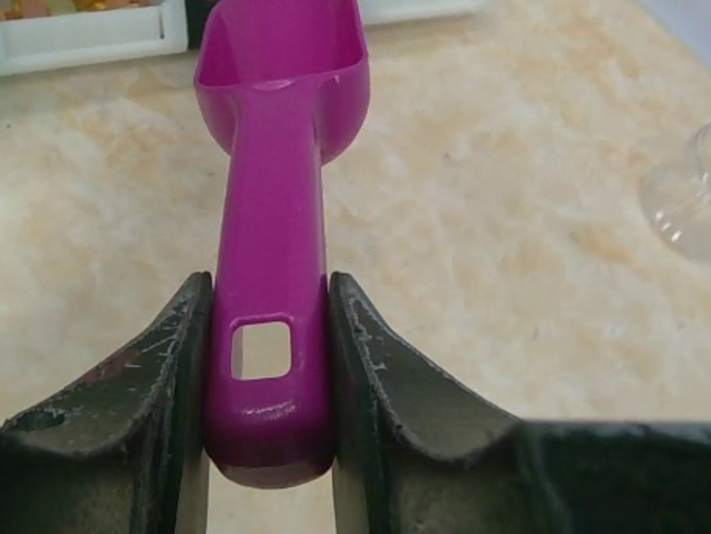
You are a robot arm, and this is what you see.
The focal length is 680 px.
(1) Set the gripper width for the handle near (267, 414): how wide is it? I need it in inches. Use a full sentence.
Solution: The real-world width of the handle near (267, 414) is close to 0.8 inches.
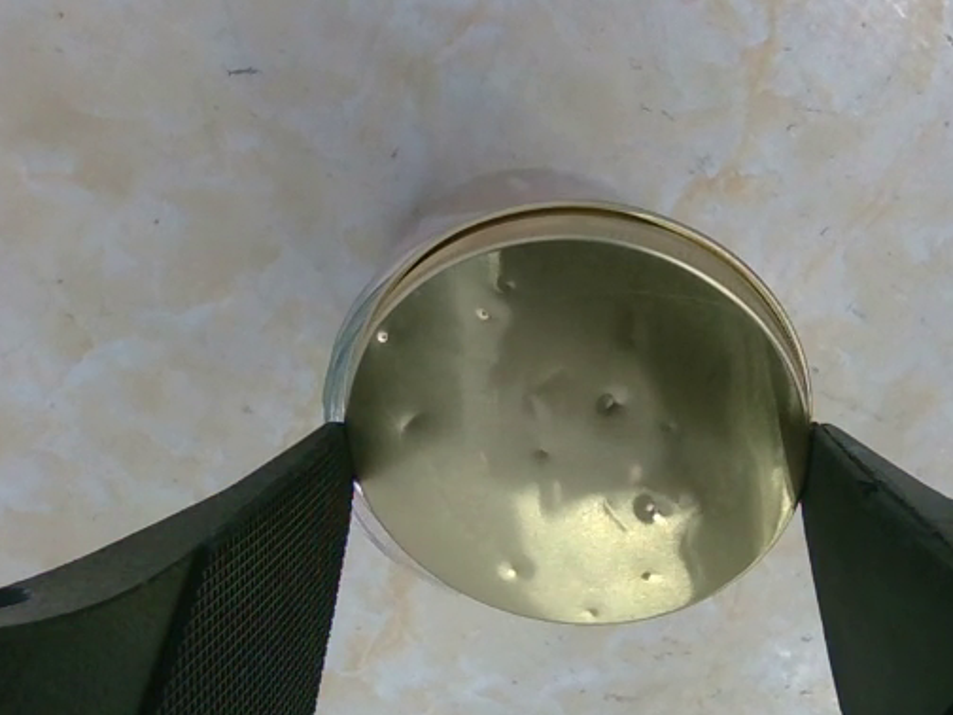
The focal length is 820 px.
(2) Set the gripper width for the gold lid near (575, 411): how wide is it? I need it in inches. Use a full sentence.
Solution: The real-world width of the gold lid near (575, 411) is close to 3.0 inches.
